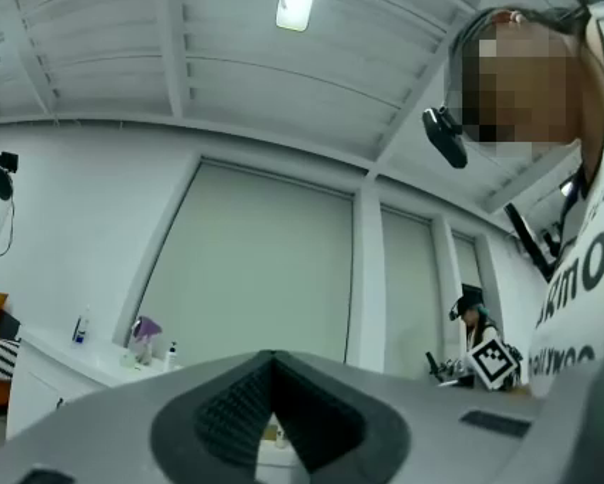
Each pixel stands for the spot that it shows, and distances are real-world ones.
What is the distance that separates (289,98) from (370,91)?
0.676 meters

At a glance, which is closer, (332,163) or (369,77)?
(369,77)

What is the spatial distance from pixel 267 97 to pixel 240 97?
246 millimetres

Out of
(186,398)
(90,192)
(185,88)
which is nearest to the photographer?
(186,398)

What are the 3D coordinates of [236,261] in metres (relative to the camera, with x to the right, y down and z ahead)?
(-0.499, 0.151, 1.570)

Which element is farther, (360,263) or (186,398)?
(360,263)

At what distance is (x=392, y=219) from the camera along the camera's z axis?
2.280 metres

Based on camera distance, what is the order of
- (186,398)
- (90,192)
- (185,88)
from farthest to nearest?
(185,88) > (90,192) > (186,398)

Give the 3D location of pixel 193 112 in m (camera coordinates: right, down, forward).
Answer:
(-0.996, -1.244, 1.706)

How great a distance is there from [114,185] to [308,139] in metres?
1.700

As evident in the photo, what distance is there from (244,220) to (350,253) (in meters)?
1.024

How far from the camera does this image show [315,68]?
143.6 centimetres

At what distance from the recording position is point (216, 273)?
1476mm

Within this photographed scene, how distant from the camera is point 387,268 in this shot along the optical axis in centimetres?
201.0

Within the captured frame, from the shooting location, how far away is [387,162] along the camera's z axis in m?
1.997

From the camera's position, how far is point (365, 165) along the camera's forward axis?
2.000m

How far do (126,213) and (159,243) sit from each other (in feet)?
1.060

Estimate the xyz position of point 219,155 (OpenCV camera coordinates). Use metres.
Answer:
(-0.762, -0.823, 1.842)

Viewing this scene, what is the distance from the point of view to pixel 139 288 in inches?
47.42

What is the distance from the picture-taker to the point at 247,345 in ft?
4.509

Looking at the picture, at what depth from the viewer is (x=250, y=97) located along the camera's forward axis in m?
1.660

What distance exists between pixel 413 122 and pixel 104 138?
285.8cm
